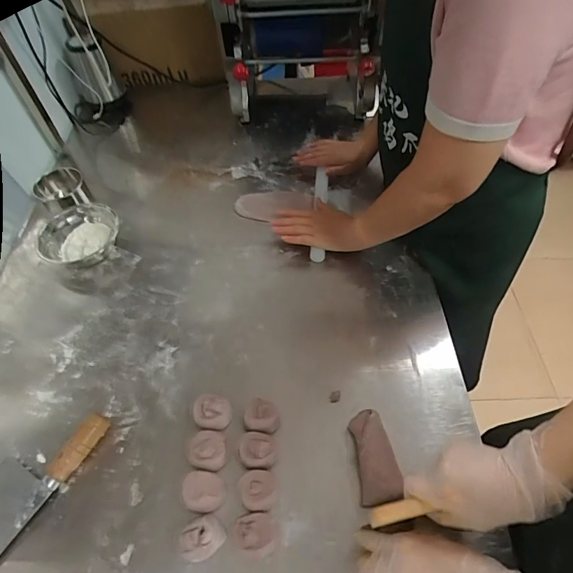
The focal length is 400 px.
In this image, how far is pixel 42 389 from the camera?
595mm

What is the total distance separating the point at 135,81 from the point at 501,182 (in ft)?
3.050

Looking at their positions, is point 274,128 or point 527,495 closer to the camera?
point 527,495

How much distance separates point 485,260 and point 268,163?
1.582 ft

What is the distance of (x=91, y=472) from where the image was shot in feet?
1.743

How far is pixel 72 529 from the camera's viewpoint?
493 mm

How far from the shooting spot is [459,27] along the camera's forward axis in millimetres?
374

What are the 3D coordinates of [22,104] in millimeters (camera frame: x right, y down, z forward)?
(-525, -362, 788)

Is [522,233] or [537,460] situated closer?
[537,460]

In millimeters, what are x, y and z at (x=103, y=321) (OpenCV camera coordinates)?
(-306, 59, 661)

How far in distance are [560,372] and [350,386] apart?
43.09 inches

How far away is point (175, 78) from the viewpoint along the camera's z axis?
102.7 centimetres

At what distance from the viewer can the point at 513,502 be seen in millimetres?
366

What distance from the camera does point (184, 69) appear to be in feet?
3.535

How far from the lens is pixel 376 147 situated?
803 millimetres

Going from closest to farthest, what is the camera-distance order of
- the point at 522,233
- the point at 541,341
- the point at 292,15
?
the point at 522,233 → the point at 292,15 → the point at 541,341

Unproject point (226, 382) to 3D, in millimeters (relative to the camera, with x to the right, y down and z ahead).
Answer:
(-91, 144, 595)

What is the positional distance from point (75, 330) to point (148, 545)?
1.135 feet

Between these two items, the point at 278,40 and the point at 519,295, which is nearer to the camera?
the point at 278,40

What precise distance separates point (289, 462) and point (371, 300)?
0.288 metres

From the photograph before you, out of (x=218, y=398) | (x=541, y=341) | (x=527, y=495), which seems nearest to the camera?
(x=527, y=495)

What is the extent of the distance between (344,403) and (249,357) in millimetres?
159

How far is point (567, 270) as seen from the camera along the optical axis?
1.532 metres
